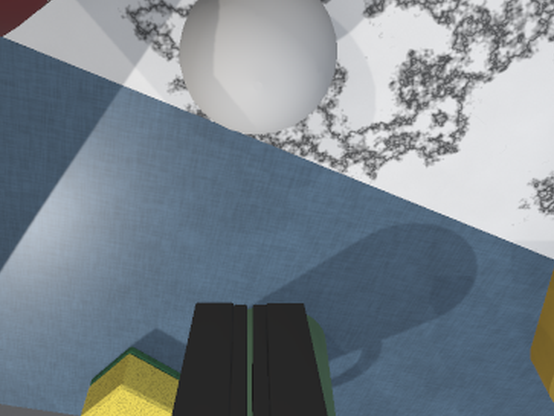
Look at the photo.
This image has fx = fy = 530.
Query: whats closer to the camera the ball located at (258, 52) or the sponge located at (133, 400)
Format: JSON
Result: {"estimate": "ball"}
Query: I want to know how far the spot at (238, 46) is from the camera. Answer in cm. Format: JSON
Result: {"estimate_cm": 19.4}
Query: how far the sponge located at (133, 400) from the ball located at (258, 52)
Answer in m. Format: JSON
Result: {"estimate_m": 0.270}
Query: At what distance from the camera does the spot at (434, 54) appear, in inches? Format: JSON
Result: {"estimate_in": 10.4}
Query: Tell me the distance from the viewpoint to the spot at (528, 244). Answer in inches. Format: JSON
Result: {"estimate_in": 13.2}
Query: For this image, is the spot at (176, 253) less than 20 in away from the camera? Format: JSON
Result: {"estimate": true}
